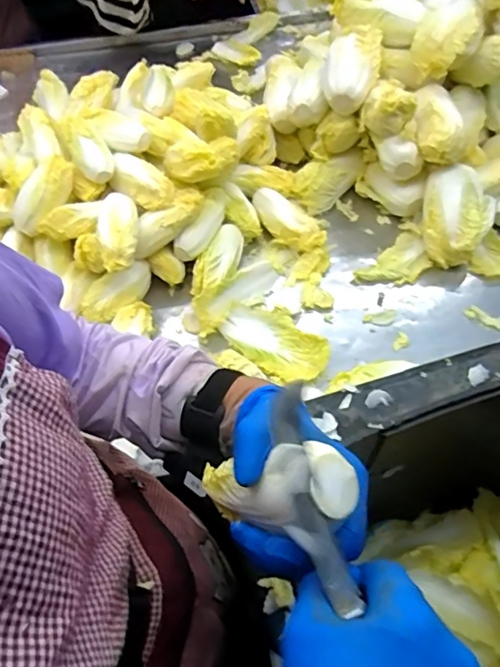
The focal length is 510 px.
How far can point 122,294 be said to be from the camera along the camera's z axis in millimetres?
762

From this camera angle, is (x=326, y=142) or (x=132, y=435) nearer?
(x=132, y=435)

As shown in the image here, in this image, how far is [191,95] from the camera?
2.876 ft

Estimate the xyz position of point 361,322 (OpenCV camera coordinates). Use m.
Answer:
(0.169, -0.017, 0.785)

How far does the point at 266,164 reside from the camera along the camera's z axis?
92.6 centimetres

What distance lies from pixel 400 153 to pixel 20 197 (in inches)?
23.55

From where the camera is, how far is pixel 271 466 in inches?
9.87

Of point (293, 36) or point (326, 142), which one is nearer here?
point (326, 142)

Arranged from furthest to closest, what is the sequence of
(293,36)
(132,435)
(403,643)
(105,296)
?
(293,36) → (105,296) → (132,435) → (403,643)

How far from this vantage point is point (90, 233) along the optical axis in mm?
758

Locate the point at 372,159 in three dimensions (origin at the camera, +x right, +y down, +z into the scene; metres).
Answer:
(0.219, -0.311, 0.929)

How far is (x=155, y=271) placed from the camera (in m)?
0.805

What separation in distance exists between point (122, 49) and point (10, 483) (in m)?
1.376

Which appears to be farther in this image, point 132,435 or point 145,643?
point 132,435

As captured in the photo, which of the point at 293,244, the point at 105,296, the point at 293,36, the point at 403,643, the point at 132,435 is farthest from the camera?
the point at 293,36

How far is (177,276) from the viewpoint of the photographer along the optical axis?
0.801m

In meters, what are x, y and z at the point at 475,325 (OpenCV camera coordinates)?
(0.340, -0.012, 0.786)

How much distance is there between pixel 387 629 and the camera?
216mm

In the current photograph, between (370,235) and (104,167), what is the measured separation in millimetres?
452

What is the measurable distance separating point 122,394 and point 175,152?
0.505 m

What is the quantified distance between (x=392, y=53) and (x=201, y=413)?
789mm

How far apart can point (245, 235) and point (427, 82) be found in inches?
15.34

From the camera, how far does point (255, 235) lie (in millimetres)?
852
